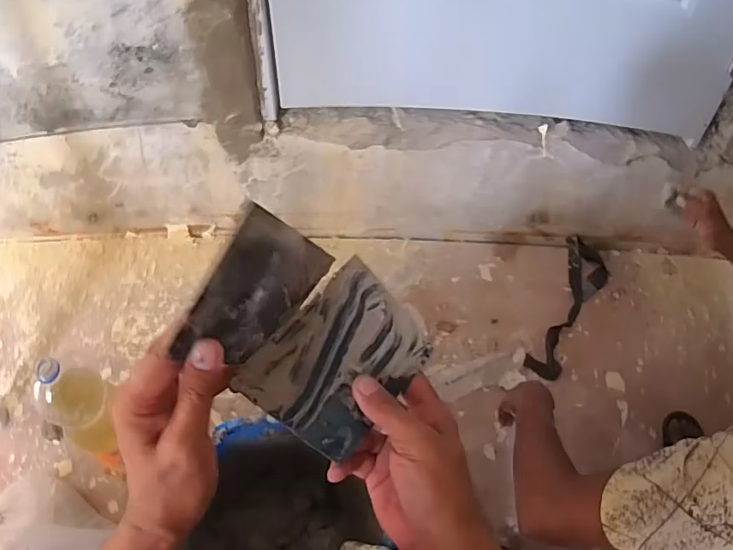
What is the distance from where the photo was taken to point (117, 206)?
3.116 ft

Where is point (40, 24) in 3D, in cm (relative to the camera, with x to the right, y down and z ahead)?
(-45.5, -38.8, 60.4)

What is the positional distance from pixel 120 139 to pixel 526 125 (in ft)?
2.352

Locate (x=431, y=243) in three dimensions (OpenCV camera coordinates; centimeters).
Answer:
(13.5, -6.6, 109.2)

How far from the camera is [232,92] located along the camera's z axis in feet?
2.534

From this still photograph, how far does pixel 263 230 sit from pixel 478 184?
2.444 ft

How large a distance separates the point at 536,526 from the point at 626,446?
48.7 cm

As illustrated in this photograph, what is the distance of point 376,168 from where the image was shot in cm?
93.0

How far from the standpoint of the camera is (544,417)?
0.654m

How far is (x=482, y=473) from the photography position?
2.741 ft

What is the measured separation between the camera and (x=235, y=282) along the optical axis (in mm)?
286

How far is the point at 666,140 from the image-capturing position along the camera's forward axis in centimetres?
93.6

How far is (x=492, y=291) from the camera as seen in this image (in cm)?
102.0

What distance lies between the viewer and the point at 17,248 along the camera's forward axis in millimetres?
997

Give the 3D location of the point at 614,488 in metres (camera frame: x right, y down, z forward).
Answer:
(0.253, 0.196, 0.445)

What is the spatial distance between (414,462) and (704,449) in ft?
0.999

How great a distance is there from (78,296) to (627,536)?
39.16 inches
